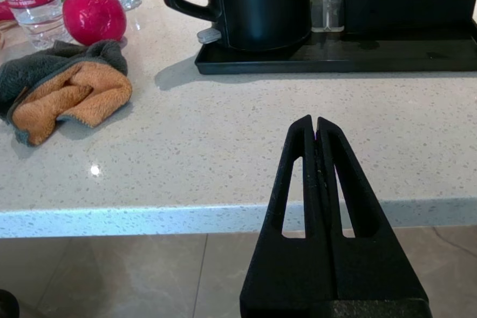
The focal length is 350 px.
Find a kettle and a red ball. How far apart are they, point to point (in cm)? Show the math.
Kettle: at (256, 11), depth ≈ 42.0 cm
Red ball: at (93, 9), depth ≈ 45.1 cm
Difference in the image plane ≈ 21.5 cm
Depth difference = 45.1 − 42.0 = 3.1 cm
Straight-line distance = √(difference in the image plane² + depth difference²) = √(21.5² + 3.1²) = 21.7 cm
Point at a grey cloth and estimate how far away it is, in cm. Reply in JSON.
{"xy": [26, 72], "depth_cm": 37.2}
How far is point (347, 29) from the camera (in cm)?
47.9
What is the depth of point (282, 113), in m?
0.379
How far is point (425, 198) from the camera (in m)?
0.291
